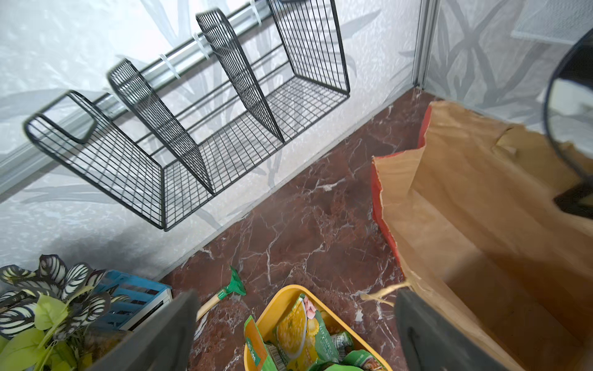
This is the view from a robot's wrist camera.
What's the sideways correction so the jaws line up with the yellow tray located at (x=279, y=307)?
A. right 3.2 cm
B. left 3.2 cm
B.
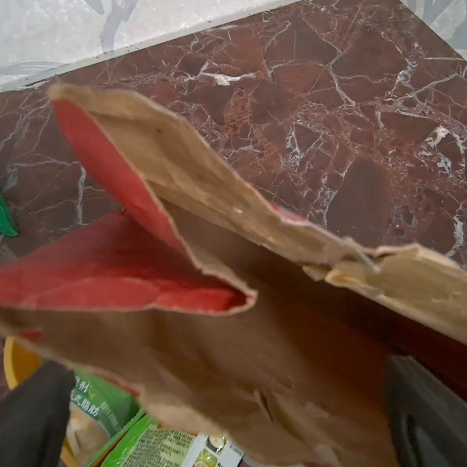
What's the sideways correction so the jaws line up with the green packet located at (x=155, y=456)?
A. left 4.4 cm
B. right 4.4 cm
A.
